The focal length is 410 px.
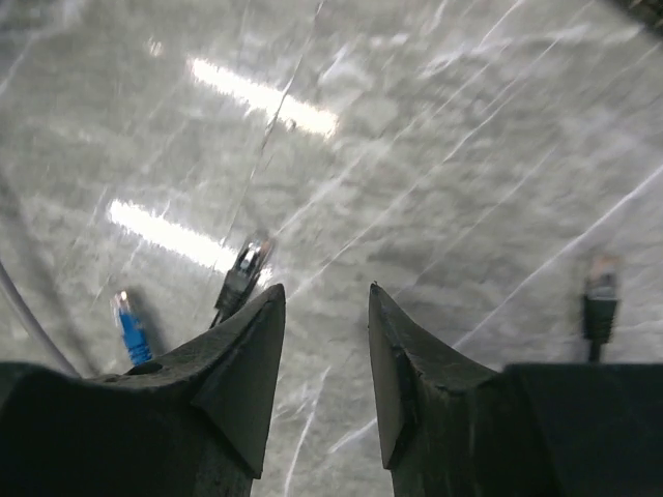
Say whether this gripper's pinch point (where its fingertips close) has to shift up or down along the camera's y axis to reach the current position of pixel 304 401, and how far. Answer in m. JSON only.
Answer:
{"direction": "down", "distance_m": 0.064}

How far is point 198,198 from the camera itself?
0.677 ft

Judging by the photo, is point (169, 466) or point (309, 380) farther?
point (309, 380)

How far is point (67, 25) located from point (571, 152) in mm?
254

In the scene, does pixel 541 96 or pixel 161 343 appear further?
pixel 161 343

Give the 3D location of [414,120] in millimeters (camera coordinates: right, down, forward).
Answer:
(37, -61, 197)

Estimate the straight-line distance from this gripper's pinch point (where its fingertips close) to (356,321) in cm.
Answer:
6.6

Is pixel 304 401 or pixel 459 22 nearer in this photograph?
pixel 459 22

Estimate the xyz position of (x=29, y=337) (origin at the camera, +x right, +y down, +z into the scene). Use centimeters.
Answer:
(-16.9, 5.0, 22.0)

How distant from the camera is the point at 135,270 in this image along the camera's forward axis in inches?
8.38

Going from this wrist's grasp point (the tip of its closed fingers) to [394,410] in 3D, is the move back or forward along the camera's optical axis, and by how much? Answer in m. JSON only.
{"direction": "back", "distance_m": 0.073}

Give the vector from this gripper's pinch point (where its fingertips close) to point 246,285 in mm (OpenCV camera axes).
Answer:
(-41, 1, 53)

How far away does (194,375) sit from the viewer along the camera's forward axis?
0.070m

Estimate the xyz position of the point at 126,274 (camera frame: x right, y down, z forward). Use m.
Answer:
(-0.112, 0.015, 0.213)

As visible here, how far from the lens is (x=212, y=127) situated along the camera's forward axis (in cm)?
20.2

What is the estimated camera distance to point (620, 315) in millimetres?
204

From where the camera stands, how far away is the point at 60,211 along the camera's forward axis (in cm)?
21.1

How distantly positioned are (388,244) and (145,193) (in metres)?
0.127

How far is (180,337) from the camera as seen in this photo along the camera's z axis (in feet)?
0.709

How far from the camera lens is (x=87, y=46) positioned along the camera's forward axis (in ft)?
0.655

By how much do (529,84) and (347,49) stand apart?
8.9 cm

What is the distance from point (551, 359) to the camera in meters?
0.208

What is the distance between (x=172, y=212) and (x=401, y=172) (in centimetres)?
11.8

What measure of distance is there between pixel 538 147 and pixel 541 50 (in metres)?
0.045
